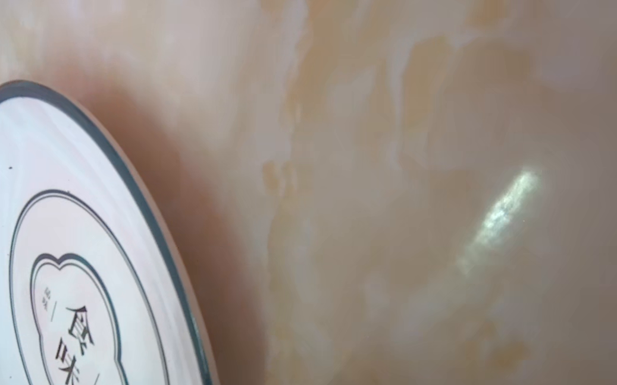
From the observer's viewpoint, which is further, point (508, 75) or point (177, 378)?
point (177, 378)

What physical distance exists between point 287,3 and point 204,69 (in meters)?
0.025

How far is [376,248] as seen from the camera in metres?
0.083

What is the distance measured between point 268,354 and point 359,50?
0.068m

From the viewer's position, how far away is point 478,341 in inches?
3.00

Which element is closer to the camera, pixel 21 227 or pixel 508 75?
pixel 508 75

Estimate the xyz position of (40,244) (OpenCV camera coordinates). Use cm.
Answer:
(-11.0, 2.0, 14.5)

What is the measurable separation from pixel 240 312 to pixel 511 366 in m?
0.058

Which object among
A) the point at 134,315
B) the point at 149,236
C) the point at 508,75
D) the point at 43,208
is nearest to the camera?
the point at 508,75

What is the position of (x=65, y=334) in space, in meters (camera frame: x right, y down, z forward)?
(-0.099, 0.055, 0.144)

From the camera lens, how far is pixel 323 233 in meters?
0.088

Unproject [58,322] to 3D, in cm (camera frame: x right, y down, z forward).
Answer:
(-10.4, 5.1, 14.5)

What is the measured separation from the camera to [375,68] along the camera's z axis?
0.262ft

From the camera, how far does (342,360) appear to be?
8.9 cm

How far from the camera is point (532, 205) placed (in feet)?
0.232

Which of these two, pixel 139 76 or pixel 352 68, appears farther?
pixel 139 76

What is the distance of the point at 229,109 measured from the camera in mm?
96

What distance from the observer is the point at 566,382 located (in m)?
0.071

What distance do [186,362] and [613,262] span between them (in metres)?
0.082

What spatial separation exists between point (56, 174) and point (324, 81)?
102 mm

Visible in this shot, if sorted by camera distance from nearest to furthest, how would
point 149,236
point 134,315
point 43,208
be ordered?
point 149,236
point 134,315
point 43,208

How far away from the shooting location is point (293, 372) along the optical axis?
0.095 m

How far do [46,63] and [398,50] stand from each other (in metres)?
0.129
